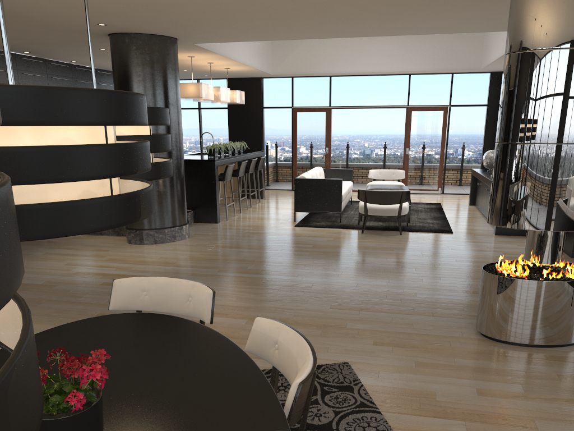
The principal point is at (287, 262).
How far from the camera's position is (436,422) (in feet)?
9.12

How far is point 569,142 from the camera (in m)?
3.28

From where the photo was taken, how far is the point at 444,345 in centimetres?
375

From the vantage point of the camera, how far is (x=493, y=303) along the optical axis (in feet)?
12.3

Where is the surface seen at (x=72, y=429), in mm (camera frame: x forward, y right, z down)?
(1209, -525, 406)

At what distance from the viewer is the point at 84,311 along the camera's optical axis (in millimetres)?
4459

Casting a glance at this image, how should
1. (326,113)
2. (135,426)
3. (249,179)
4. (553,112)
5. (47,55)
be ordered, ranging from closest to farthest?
(135,426), (553,112), (47,55), (249,179), (326,113)

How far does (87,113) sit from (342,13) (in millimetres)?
4996

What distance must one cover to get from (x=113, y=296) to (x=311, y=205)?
599 centimetres

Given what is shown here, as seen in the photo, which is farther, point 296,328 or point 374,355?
point 296,328

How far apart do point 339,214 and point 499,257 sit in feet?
17.9

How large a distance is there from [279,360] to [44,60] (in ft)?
28.3

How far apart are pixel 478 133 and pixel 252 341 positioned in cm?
1085

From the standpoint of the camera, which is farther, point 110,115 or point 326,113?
point 326,113

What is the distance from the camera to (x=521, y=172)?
3427 mm

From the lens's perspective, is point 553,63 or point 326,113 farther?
point 326,113

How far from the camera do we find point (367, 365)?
3451 millimetres

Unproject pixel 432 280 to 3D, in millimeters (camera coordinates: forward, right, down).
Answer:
(5326, 1566, 186)

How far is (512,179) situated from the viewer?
11.4 feet

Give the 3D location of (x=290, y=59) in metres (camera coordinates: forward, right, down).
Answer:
(11.29, 0.08, -4.64)

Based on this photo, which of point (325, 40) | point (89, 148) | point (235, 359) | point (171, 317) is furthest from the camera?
point (325, 40)

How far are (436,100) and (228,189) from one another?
17.2 ft

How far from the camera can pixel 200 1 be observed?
466 cm
